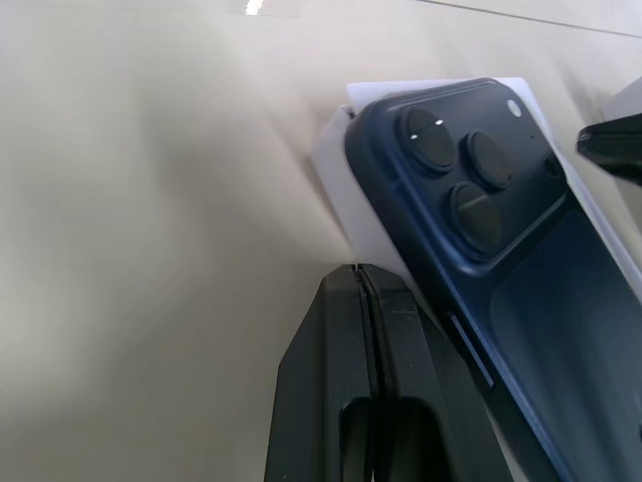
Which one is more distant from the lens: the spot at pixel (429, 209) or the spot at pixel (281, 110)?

spot at pixel (281, 110)

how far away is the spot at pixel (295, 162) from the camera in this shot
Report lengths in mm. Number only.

108

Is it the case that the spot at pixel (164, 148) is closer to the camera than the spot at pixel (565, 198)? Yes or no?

Yes.

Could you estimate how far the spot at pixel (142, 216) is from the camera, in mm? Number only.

85

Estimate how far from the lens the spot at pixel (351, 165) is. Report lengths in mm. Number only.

93

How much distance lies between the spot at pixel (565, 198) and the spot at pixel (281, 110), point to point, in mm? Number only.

89

